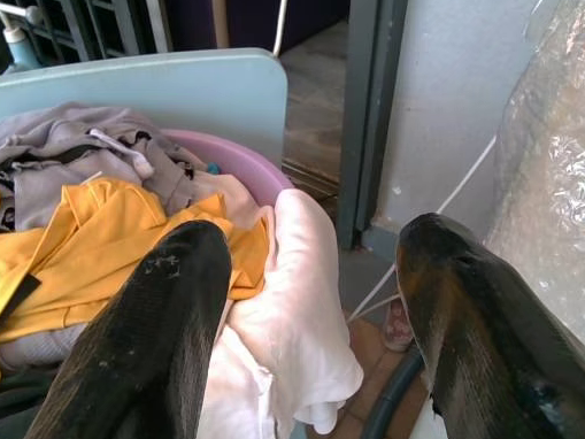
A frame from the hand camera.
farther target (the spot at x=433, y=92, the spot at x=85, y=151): the spot at x=433, y=92
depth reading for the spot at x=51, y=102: 48.9 centimeters
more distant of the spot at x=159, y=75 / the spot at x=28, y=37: the spot at x=28, y=37
